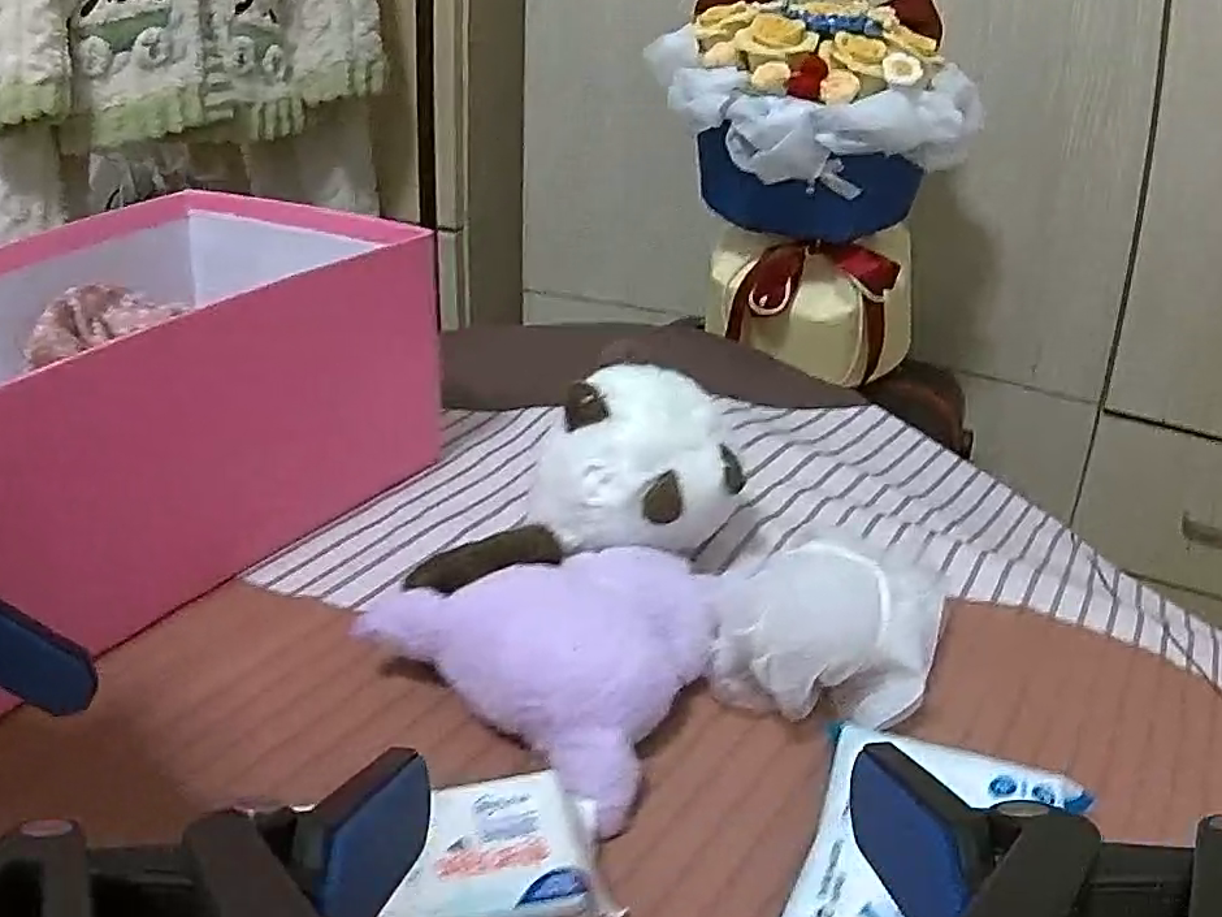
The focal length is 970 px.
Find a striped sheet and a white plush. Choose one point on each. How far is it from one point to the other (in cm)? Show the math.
Striped sheet: pixel (852, 470), depth ≈ 47.2 cm
White plush: pixel (649, 423), depth ≈ 34.0 cm
Gap across the image ≈ 10.2 cm
Depth gap = 47.2 − 34.0 = 13.2 cm
Distance = √(gap across the image² + depth gap²) = √(10.2² + 13.2²) = 16.7 cm
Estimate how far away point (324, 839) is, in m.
0.102
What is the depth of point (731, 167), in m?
0.754
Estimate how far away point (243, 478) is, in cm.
35.0
